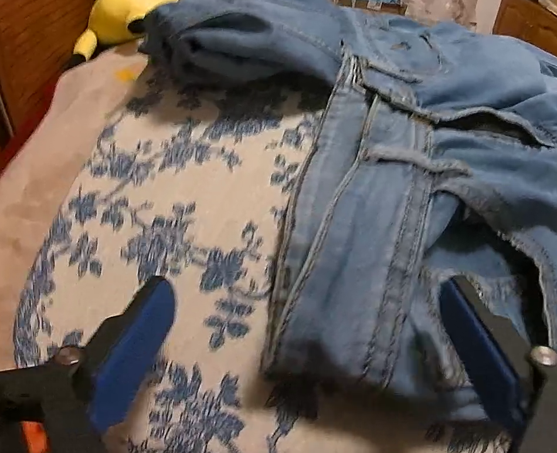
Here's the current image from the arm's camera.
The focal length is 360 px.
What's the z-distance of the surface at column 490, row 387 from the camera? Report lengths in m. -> approximately 0.07 m
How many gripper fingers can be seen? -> Two fingers
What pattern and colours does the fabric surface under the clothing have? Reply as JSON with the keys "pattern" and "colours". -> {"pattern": "floral", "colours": ["cream", "blue"]}
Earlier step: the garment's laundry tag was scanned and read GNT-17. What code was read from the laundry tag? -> The laundry tag read GNT-17.
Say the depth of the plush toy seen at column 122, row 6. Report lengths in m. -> approximately 0.72 m
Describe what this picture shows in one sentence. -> A blue denim garment lies spread out on a cream fabric with blue flowers, with a gripper's two fingers reaching in from the bottom and something yellow and black at the top left.
